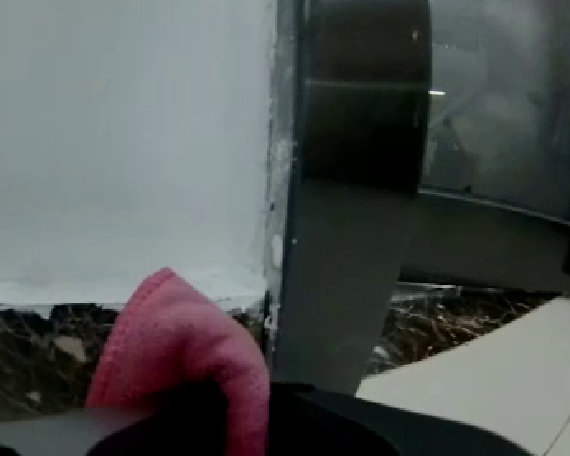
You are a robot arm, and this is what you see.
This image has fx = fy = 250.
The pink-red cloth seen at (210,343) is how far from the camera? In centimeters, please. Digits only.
8.6

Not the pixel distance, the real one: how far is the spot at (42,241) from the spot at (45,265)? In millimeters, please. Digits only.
14

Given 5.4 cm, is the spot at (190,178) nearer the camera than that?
no

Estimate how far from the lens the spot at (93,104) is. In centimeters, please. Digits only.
10.0

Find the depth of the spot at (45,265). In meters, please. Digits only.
0.099

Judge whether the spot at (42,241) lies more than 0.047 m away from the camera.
yes

